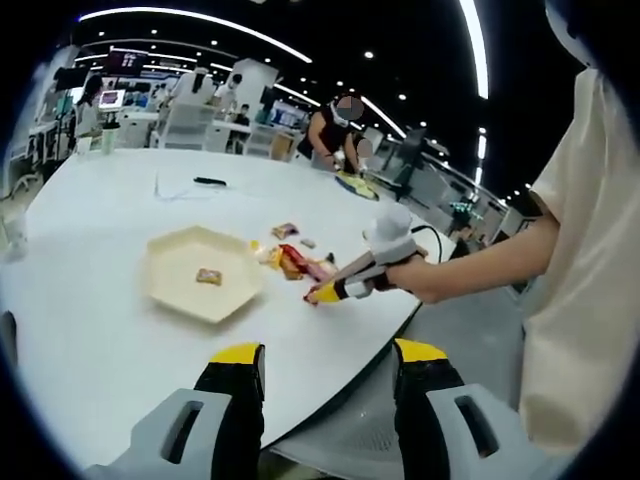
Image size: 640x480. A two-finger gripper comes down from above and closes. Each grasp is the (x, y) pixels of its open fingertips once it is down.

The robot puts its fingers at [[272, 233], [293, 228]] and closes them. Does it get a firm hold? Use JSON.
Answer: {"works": true}

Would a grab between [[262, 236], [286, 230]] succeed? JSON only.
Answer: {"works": false, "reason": "finger_hits_object"}

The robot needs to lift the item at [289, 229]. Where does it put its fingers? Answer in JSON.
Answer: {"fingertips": [[273, 226], [298, 238]]}

